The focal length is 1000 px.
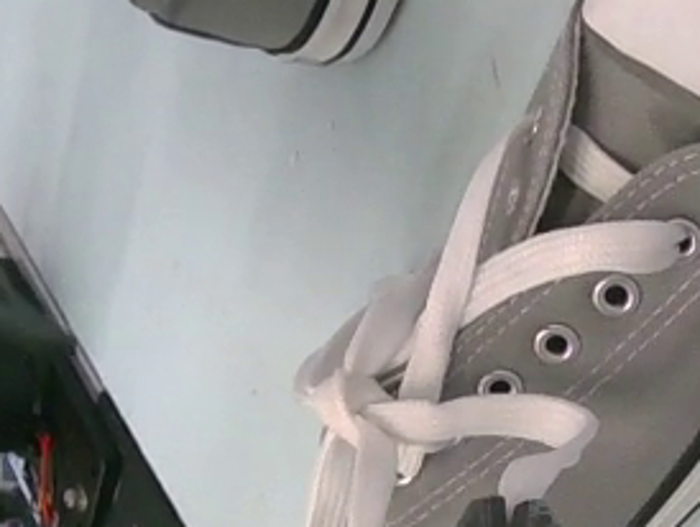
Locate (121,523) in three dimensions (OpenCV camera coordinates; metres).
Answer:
(-0.115, 0.132, 0.519)

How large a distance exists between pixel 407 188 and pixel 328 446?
0.441 feet

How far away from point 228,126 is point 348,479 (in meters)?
0.24

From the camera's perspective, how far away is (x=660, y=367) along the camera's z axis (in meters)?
0.20

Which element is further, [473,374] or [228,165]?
[228,165]

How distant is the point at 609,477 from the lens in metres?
0.21

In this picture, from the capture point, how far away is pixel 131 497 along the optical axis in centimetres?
50.9

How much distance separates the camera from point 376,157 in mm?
351

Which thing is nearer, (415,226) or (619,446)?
(619,446)

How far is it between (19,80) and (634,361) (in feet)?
1.75

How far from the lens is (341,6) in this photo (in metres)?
0.33

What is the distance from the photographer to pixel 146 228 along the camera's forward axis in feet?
1.65

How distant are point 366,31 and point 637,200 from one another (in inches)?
6.61

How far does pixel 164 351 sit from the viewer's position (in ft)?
1.59

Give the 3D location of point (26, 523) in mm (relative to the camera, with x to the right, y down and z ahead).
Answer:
(-194, 158, 626)

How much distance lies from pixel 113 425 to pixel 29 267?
0.482ft

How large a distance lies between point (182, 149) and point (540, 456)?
0.30m

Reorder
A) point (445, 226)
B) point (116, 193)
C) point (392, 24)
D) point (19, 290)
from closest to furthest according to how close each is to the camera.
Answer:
point (445, 226) < point (392, 24) < point (116, 193) < point (19, 290)

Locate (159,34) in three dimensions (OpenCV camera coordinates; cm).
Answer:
(-8.4, -10.2, 49.3)

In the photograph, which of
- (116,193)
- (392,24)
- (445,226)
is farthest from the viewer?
(116,193)

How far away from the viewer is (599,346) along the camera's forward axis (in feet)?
0.67

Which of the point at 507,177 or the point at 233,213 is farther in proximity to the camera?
the point at 233,213

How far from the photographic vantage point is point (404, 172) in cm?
33.8
